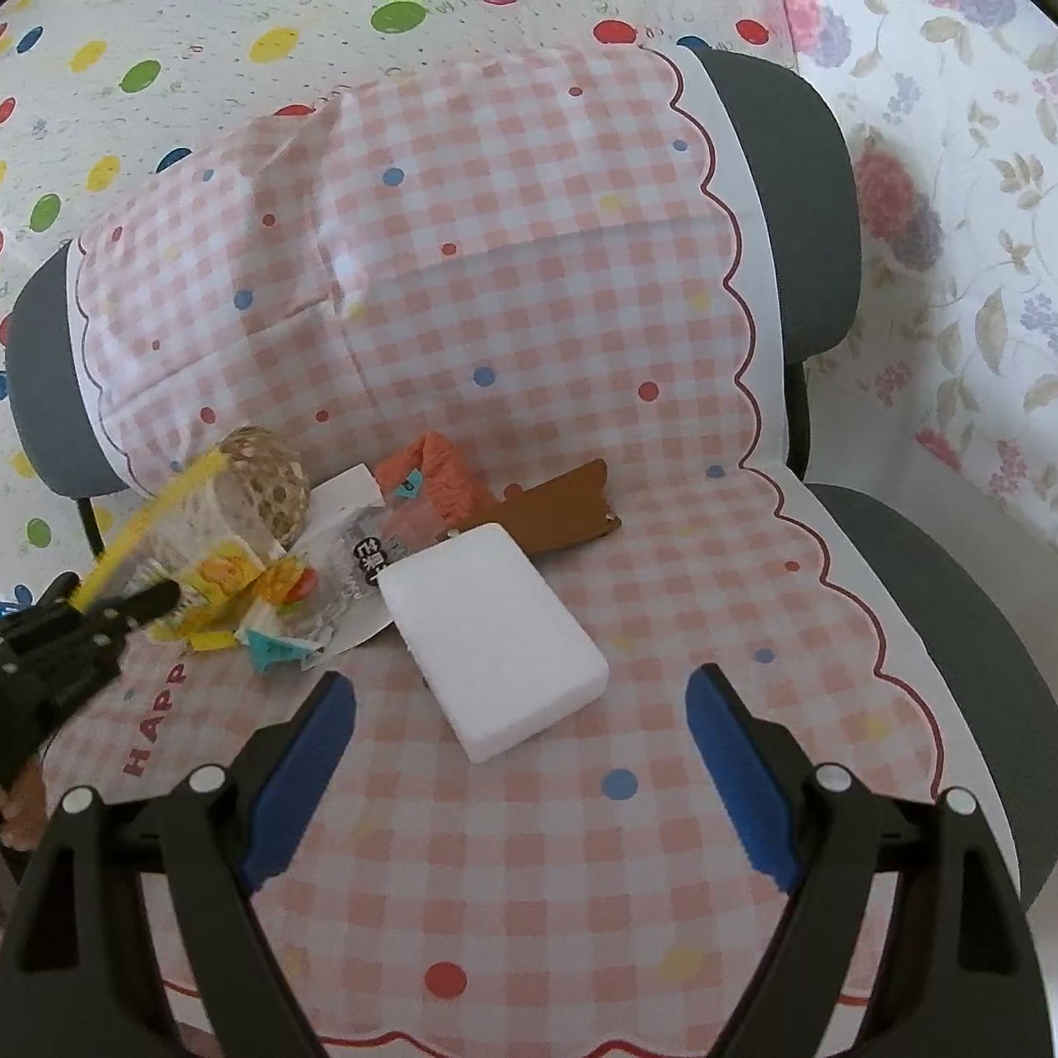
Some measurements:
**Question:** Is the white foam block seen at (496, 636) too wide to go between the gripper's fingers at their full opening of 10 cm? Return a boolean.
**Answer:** False

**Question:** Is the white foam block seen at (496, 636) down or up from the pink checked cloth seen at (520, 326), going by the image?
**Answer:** Down

